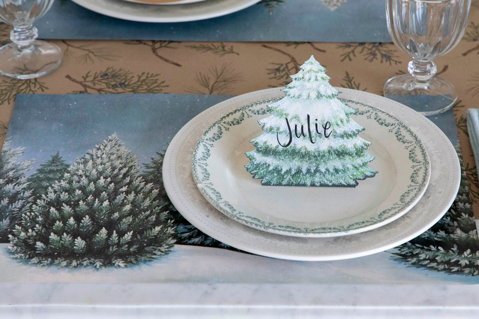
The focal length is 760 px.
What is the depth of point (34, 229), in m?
0.606
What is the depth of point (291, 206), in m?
0.605
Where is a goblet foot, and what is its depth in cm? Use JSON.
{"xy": [421, 94], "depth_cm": 76.9}
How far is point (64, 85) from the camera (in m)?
0.793
